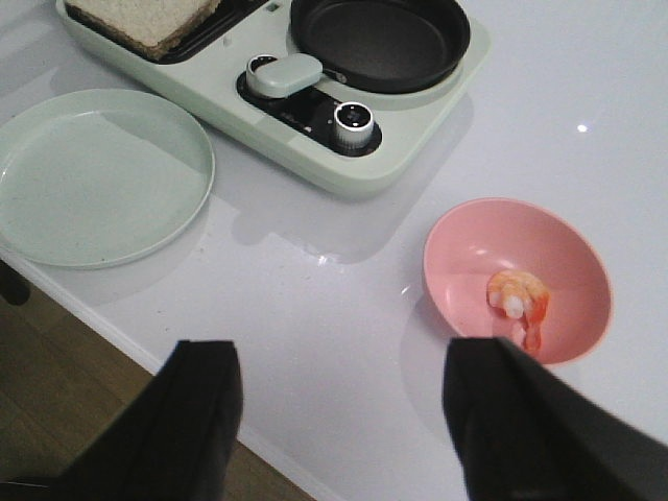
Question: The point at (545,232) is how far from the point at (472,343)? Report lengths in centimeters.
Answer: around 31.0 cm

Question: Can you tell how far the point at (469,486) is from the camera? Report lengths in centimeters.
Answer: around 10.0 cm

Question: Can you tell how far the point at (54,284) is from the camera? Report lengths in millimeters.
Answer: around 385 mm

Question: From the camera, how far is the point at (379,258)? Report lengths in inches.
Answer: around 16.8 in

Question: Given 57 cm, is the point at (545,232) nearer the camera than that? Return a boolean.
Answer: true

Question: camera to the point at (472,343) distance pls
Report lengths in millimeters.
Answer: around 118 mm

